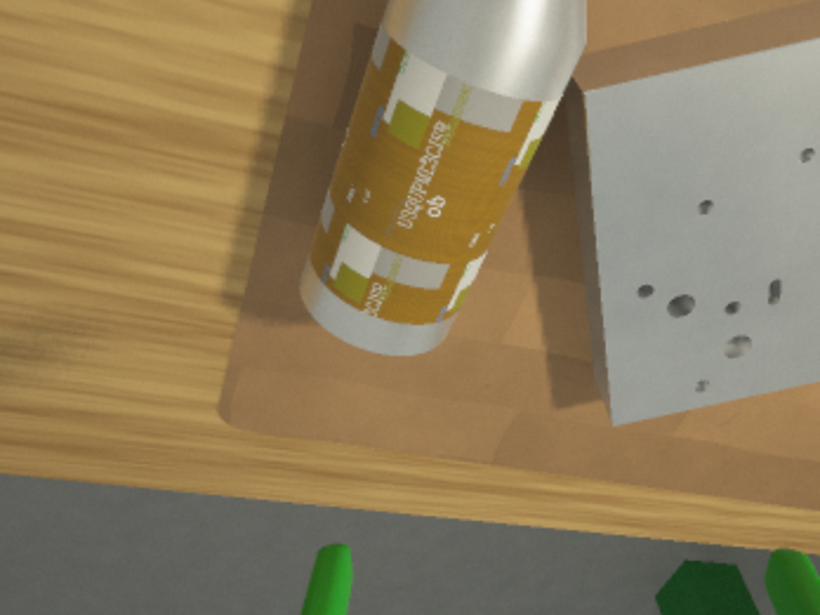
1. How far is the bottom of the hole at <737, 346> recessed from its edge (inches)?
0.3
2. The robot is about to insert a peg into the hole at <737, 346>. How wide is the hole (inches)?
0.5
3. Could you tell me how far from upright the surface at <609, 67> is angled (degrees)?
0
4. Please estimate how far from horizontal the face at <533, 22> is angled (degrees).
28
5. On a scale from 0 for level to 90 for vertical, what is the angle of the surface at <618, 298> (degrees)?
0
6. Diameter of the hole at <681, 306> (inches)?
0.5
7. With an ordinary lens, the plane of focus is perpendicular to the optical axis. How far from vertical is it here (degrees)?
51
